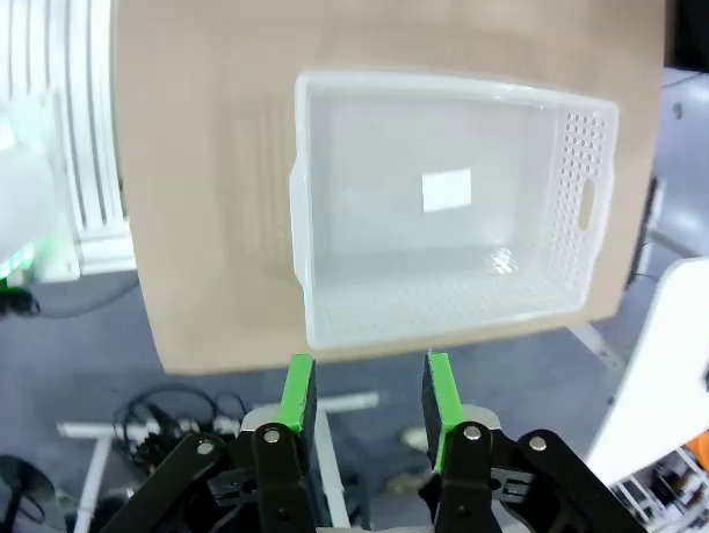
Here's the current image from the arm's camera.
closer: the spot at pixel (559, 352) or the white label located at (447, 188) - The white label located at (447, 188)
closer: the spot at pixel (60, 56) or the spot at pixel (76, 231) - The spot at pixel (60, 56)
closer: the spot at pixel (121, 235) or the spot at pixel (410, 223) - The spot at pixel (410, 223)
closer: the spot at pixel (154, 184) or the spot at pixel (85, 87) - The spot at pixel (154, 184)
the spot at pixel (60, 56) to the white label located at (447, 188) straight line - 46.6 centimetres
